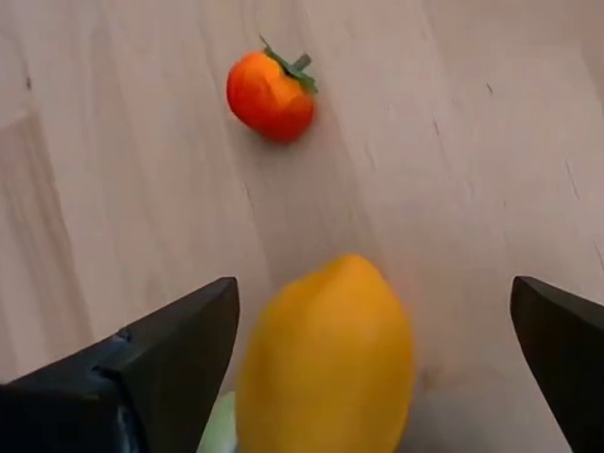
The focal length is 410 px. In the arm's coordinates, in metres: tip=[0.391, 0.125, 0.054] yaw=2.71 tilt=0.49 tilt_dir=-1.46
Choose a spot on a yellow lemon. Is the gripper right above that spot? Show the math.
Yellow lemon: at (325, 359)
Where the gripper would land: (392, 287)
Offset right in the picture ≈ -0.017 m
Offset up in the picture ≈ -0.020 m
Picture right, in the arm's axes = (cos(yaw), sin(yaw)) = (cos(2.71), sin(2.71)) = (-0.908, 0.418)
Picture up, in the arm's axes = (-sin(yaw), cos(yaw)) = (-0.418, -0.908)
Move = offset right · picture right + offset up · picture up = -0.017 · (-0.908, 0.418) + (-0.020) · (-0.418, -0.908) = (0.024, 0.011) m
New position = tip + move = (0.391, 0.125) + (0.024, 0.011) = (0.415, 0.136) m
Length of the move = √(0.024² + 0.011²) = 0.026 m
Lined up (within 0.02 m)? 0.026 ≥ 0.02, so no
